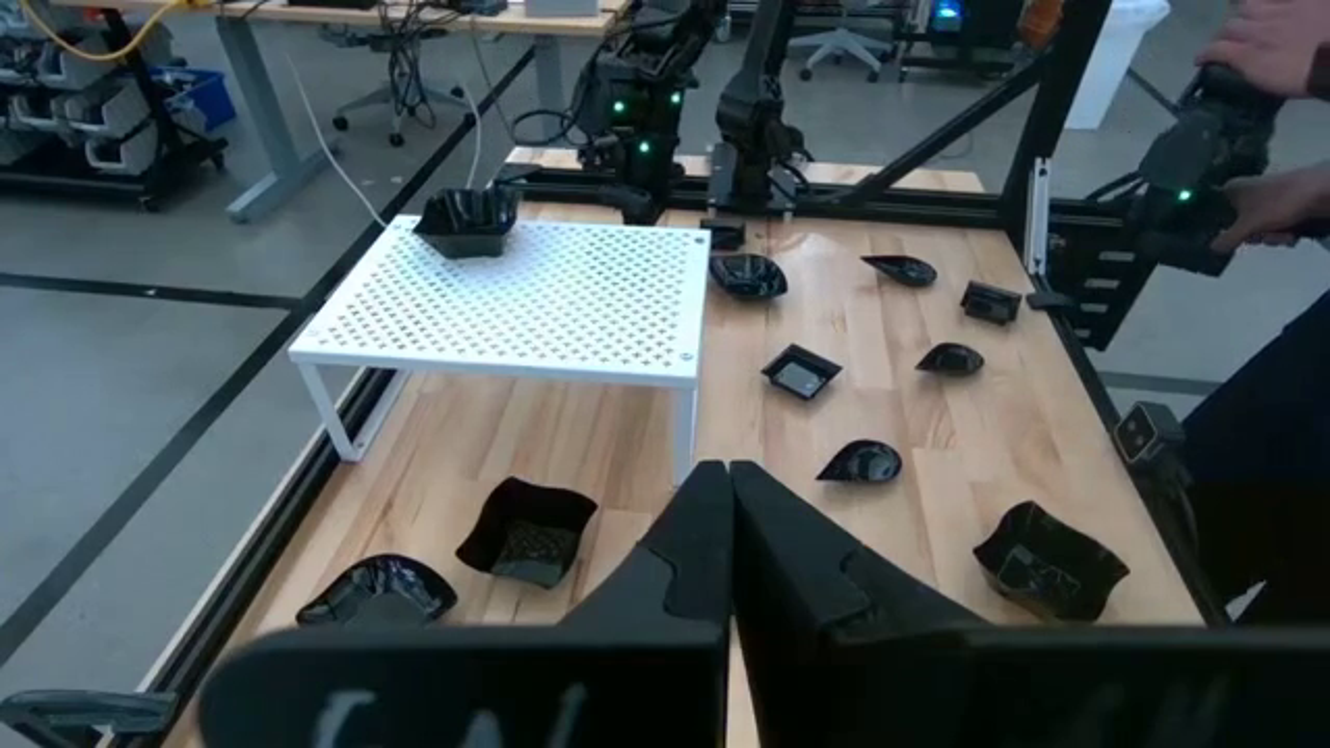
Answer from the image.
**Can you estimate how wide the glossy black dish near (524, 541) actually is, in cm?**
Roughly 8.5 cm.

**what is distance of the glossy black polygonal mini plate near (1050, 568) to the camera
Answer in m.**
The depth is 0.506 m.

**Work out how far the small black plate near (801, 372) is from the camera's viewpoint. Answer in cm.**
70.0 cm or so.

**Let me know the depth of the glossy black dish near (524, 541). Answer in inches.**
I'd estimate 20.9 in.

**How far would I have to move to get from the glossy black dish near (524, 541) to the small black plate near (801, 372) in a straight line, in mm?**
Estimated: 331 mm.

